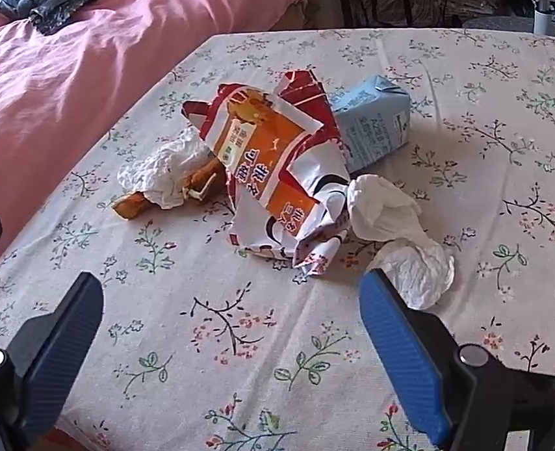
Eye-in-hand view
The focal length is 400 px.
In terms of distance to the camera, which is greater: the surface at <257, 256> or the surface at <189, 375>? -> the surface at <257, 256>
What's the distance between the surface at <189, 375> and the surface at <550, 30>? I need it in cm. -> 109.2 centimetres
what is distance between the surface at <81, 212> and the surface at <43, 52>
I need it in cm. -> 38.5 centimetres
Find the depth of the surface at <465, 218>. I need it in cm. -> 24.2 centimetres
